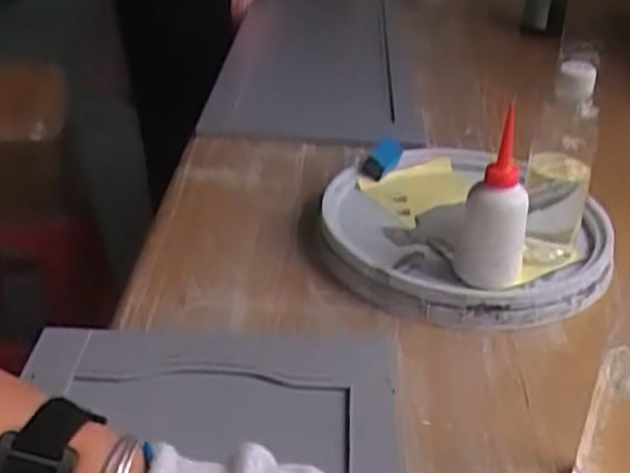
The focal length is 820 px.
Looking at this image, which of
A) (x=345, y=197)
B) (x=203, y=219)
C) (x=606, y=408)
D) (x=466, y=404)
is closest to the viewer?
(x=606, y=408)

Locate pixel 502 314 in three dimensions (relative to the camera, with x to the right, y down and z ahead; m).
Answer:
(0.169, 0.070, 0.733)

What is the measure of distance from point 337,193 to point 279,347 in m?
0.245

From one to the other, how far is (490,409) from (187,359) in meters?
0.249

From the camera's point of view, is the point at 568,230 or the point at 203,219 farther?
the point at 203,219

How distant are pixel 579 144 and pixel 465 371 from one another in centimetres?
23.4

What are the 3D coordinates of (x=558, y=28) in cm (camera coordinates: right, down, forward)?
(43.1, -36.7, 143.6)

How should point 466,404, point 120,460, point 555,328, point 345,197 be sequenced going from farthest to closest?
point 345,197 > point 555,328 > point 466,404 > point 120,460

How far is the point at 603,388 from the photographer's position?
538 millimetres

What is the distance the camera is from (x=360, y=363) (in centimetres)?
67.3

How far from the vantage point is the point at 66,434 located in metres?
0.375

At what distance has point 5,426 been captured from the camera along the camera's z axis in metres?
0.370

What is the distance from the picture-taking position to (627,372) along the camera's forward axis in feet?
1.741

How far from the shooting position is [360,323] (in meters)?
0.740

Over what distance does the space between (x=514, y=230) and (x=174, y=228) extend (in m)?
0.474

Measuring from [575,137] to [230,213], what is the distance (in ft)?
1.362

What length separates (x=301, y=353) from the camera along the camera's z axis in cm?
68.6

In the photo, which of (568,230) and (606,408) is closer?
(606,408)

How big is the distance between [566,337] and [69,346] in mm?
442

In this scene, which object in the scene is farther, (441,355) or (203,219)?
(203,219)

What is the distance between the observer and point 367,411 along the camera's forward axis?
65.3 cm

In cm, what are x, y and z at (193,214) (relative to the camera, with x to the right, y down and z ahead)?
(-15.0, -2.7, 101.8)

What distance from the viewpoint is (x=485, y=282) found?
0.762 meters
